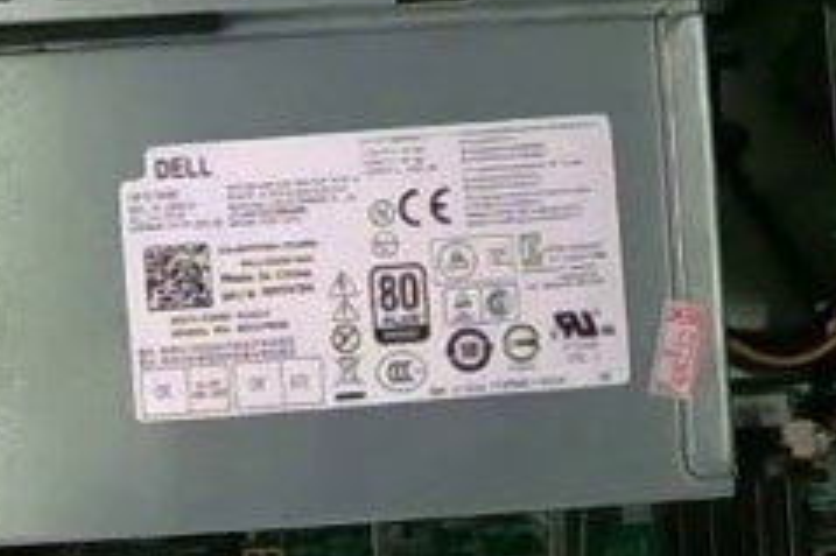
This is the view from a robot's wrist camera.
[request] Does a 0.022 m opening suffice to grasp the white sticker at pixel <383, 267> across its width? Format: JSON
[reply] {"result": false}
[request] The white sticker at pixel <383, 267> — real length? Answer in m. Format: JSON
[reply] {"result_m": 0.076}
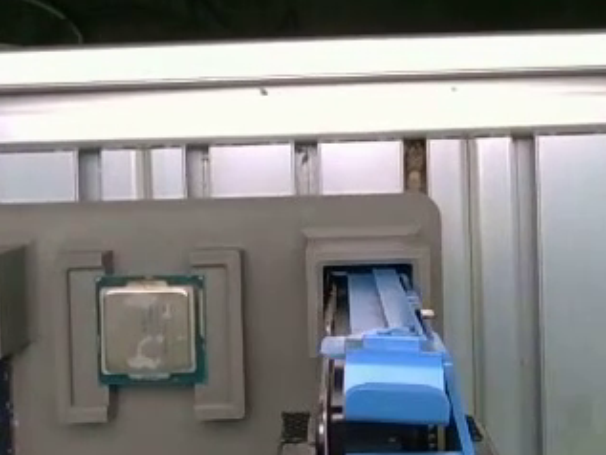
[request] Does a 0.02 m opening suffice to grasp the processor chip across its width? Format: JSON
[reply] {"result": false}
